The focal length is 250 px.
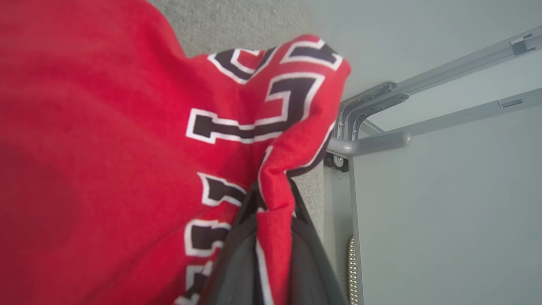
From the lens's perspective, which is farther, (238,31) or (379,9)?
(379,9)

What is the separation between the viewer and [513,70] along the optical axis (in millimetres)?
556

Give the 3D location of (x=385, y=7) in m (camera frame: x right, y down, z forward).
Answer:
(0.222, -0.282, 0.484)

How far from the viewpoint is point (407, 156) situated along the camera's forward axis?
0.597 metres

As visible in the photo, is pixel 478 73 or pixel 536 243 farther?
pixel 478 73

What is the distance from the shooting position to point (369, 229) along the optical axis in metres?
0.599

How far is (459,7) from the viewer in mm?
465

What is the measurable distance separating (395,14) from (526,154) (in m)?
0.365

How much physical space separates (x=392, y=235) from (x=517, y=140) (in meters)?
0.307

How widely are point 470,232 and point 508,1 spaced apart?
1.434ft

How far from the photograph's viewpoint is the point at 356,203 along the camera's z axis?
0.643m

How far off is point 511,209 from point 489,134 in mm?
157

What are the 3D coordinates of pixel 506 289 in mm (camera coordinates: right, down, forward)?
(413, 239, 400)

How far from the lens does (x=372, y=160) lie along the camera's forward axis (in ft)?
2.149

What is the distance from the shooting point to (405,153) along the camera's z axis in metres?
0.602

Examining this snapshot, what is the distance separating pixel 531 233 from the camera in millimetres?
401

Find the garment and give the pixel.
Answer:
(101, 115)

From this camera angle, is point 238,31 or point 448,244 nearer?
point 238,31
